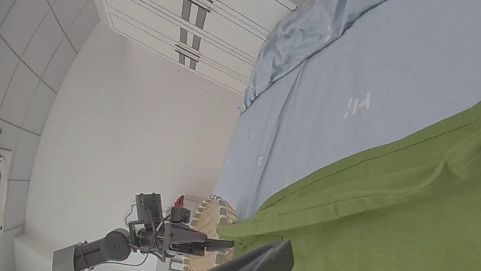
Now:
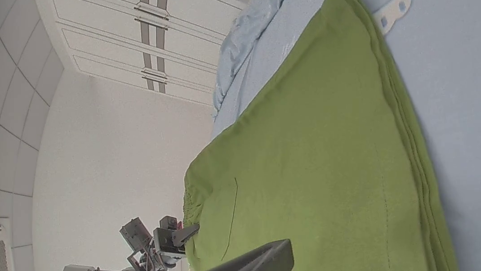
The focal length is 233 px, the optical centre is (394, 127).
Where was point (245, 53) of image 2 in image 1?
[290, 66]
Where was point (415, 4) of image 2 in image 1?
out of view
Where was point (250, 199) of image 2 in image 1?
out of view
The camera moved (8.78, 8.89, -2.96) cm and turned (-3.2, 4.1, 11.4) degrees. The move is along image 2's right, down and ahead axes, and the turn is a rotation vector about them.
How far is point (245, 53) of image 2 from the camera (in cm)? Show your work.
Same point in image 1: (290, 66)
Lens distortion: too large to triangulate
Depth by eye ≈ 67.2 cm
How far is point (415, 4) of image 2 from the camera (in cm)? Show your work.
Same point in image 1: out of view, so can't triangulate
Depth by eye ≈ 15.3 cm
